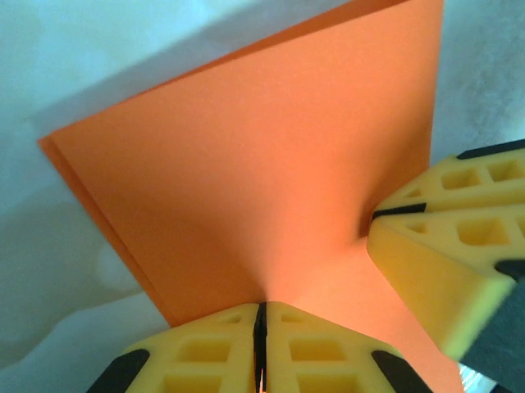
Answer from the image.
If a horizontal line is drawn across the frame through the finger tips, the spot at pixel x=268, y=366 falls below it.
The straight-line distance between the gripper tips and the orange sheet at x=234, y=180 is 1.7 in.
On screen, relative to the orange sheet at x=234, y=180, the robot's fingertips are lower.
